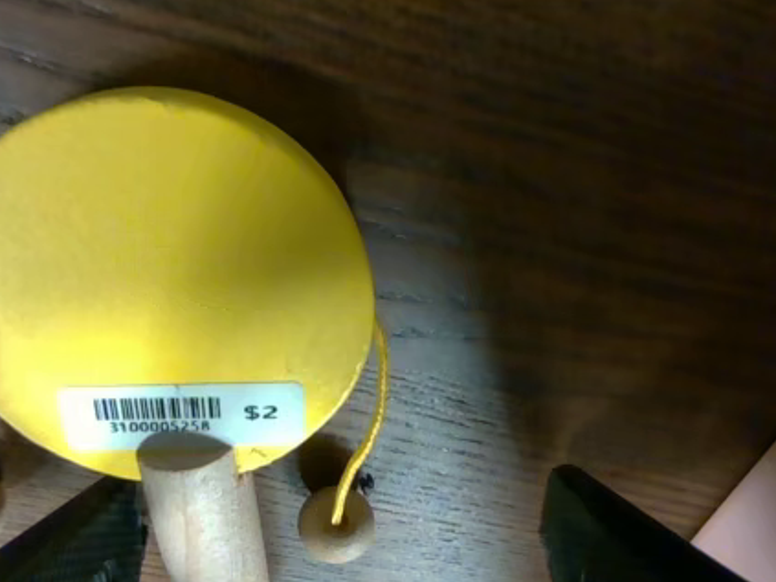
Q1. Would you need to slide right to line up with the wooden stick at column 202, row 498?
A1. no

